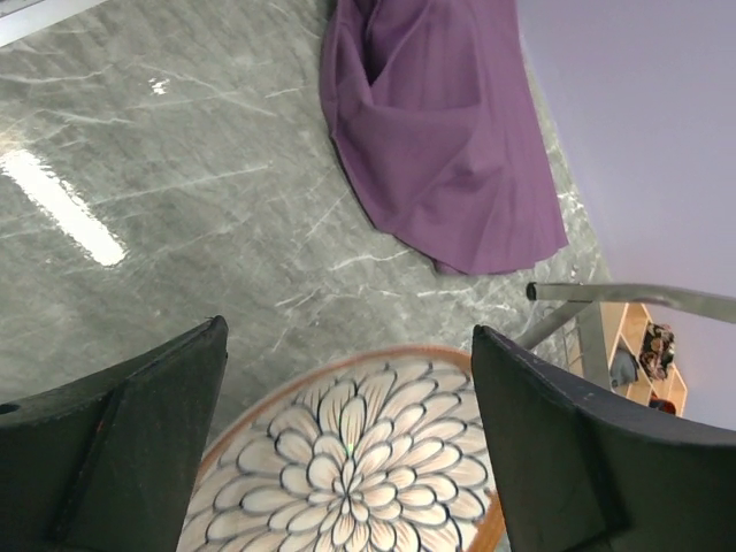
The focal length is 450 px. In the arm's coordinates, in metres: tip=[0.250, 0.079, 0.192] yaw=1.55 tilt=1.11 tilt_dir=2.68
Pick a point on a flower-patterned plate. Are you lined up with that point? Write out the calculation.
Flower-patterned plate: at (363, 457)
Going straight down, the gripper lands at: (172, 318)
Offset right in the image ≈ 0.070 m
Offset up in the image ≈ -0.073 m
Image right, in the arm's axes = (cos(yaw), sin(yaw)) = (cos(1.55), sin(1.55)) = (0.021, 1.000)
Image up, in the arm's axes = (-sin(yaw), cos(yaw)) = (-1.000, 0.021)
Move = offset right × image right + offset up × image up = 0.070 × (0.021, 1.000) + (-0.073) × (-1.000, 0.021) = (0.074, 0.068) m
Target = tip + move = (0.250, 0.079) + (0.074, 0.068) = (0.324, 0.147) m
Distance to move = √(0.074² + 0.068²) = 0.100 m
Lined up (within 0.02 m)? 0.100 ≥ 0.02, so no
